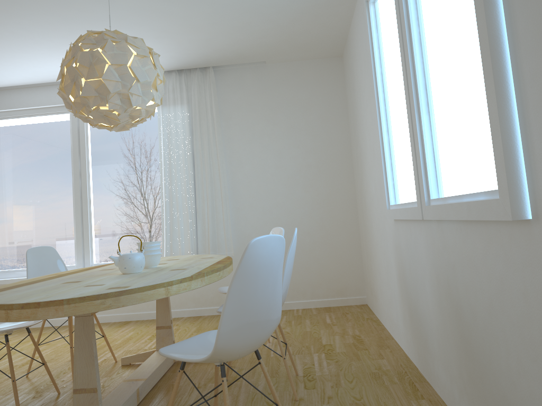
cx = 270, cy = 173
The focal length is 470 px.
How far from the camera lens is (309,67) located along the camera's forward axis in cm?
522

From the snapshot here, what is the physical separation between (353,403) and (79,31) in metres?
3.57

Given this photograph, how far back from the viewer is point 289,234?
5054 millimetres

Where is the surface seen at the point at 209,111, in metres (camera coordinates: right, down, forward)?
(-0.68, -0.69, 5.18)

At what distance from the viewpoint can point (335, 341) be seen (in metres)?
3.56

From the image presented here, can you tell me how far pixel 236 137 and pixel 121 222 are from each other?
161 cm

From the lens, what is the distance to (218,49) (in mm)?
4716

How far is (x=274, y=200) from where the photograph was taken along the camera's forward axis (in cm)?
510

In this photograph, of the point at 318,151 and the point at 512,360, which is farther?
the point at 318,151

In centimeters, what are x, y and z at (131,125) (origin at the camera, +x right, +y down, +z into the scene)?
(-87, -30, 293)

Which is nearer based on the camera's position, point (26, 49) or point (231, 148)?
point (26, 49)

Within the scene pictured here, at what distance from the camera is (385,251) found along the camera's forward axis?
3591mm

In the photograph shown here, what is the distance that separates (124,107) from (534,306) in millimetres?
2275

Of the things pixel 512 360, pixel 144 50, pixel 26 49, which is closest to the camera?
pixel 512 360

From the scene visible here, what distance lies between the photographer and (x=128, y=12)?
148 inches

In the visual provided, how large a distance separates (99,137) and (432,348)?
14.0ft

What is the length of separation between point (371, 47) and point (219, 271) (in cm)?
184

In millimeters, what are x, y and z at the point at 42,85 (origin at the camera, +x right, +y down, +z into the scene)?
(-2625, -1008, 5384)

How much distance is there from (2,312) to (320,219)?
3.65 meters

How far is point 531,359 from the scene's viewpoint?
1.36 m

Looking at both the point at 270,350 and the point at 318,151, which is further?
the point at 318,151

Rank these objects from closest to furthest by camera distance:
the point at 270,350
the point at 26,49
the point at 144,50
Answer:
1. the point at 144,50
2. the point at 270,350
3. the point at 26,49

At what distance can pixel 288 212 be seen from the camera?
16.7 ft
